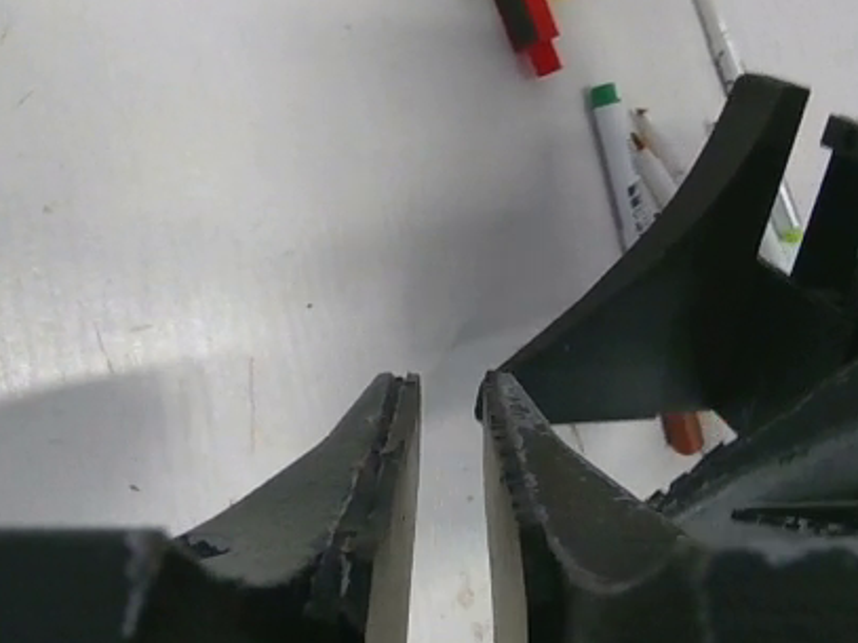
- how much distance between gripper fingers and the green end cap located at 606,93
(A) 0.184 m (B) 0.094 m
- (A)
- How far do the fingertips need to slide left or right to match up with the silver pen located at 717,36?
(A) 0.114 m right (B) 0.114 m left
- (A)
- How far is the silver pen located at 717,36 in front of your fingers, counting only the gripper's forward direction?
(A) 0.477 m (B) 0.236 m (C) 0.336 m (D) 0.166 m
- (B)
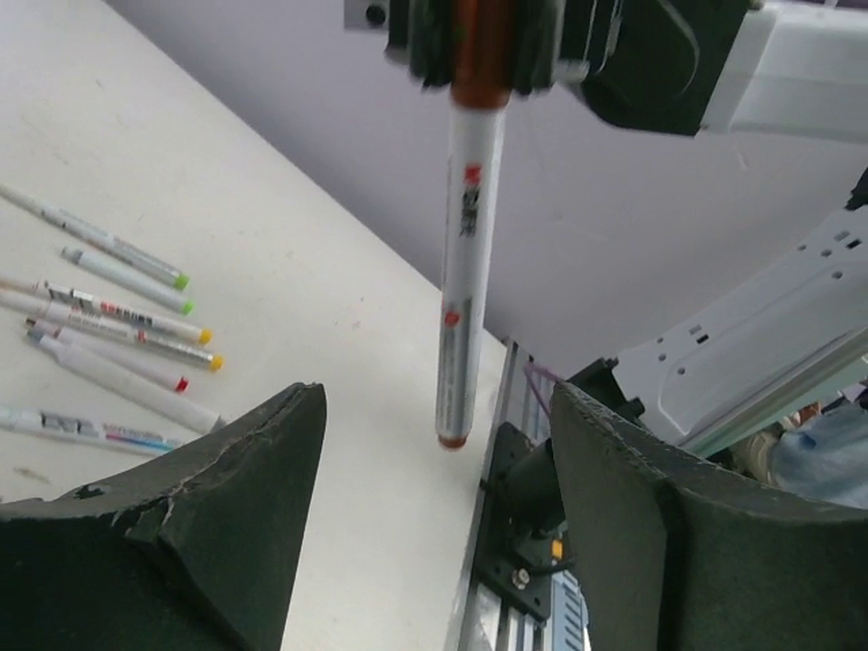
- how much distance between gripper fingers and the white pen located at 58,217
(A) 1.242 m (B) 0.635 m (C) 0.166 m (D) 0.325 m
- (D)
